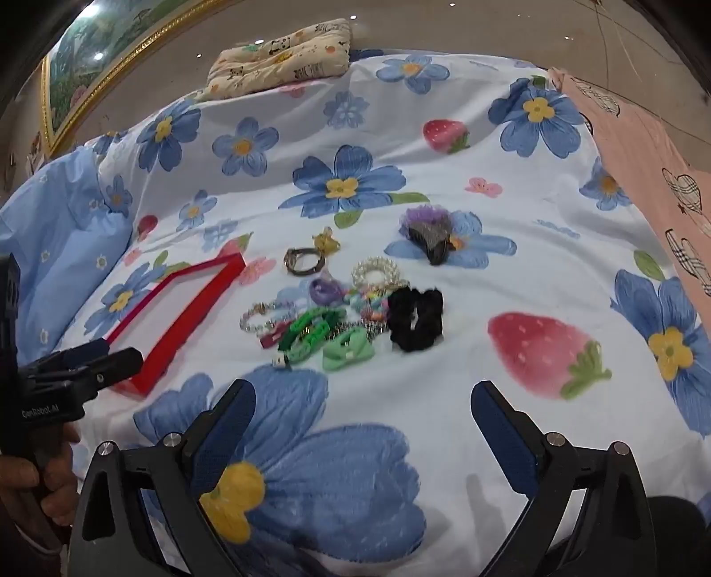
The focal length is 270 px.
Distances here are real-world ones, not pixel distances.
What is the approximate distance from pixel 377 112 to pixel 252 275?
0.495 m

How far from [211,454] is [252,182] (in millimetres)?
702

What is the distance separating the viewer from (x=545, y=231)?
1.112 feet

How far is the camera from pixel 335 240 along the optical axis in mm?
397

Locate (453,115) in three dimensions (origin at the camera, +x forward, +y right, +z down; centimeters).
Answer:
(52.0, 22.3, -45.8)

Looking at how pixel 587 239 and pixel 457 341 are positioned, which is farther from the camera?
pixel 587 239

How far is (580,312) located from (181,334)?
463mm

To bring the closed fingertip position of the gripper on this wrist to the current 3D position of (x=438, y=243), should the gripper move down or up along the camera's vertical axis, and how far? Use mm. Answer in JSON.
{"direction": "up", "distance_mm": 111}

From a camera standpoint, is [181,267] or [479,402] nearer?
[479,402]

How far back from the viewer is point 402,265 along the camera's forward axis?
334 mm

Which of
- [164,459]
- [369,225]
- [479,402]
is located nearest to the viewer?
[164,459]

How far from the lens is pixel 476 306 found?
256 millimetres

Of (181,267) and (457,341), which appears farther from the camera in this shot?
(181,267)

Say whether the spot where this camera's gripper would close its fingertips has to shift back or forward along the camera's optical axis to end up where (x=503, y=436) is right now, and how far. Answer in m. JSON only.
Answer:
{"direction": "back", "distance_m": 0.050}

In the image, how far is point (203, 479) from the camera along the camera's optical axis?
0.205 ft

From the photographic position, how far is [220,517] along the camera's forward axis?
0.127 meters

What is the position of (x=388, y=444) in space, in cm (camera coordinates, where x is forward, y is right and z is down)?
(16.4, 1.8, 9.3)

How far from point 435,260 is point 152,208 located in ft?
2.852

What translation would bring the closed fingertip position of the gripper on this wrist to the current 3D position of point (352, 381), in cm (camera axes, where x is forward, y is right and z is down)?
(7.0, -0.8, 2.1)

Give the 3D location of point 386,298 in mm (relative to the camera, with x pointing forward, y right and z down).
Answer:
(285, 26, -6)

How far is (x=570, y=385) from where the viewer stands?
16.1 centimetres

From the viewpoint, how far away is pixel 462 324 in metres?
0.240

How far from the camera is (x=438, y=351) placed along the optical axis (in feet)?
0.687

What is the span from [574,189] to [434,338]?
1.548 ft

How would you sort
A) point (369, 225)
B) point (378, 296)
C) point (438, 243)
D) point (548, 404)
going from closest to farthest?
point (548, 404) < point (378, 296) < point (438, 243) < point (369, 225)

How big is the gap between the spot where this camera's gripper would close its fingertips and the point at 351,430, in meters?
0.068

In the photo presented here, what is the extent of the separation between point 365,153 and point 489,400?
0.643m
